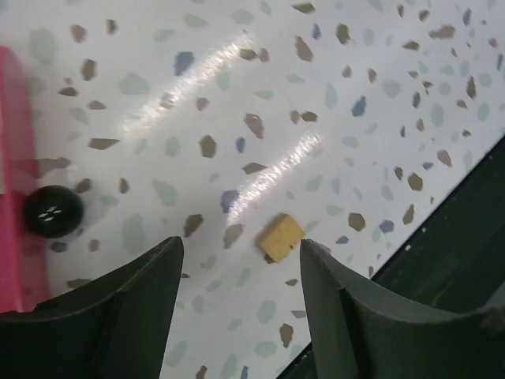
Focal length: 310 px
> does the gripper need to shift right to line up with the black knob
no
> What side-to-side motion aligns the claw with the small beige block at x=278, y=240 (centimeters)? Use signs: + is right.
+2.4
